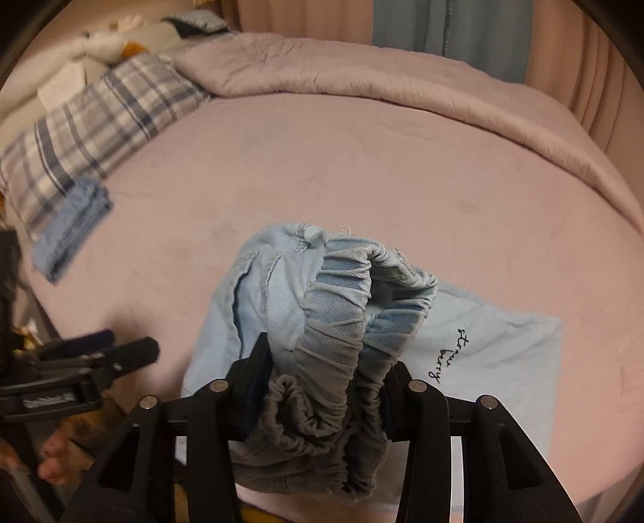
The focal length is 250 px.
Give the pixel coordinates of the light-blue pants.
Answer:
[502, 354]

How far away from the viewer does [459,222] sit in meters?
0.25

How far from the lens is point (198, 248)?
25.8cm

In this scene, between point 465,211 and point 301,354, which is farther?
point 465,211

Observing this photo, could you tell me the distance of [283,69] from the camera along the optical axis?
1.710 ft

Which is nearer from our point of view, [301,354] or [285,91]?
[301,354]

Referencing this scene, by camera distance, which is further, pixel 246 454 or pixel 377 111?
pixel 377 111

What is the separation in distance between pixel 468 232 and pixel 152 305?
0.36 meters

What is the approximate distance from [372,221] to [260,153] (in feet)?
0.77

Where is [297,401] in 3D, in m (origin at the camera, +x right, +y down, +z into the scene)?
(-0.009, 0.050, 0.089)

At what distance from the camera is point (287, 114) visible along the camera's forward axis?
1.485ft

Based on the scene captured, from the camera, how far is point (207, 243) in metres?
0.26

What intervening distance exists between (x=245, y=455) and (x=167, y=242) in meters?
0.27

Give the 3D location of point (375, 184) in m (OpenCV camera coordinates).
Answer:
(0.070, -0.116, 0.295)

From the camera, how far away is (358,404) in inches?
3.66

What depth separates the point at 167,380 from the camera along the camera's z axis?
0.579 ft

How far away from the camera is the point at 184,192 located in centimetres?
32.5

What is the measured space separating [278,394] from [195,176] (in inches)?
15.19
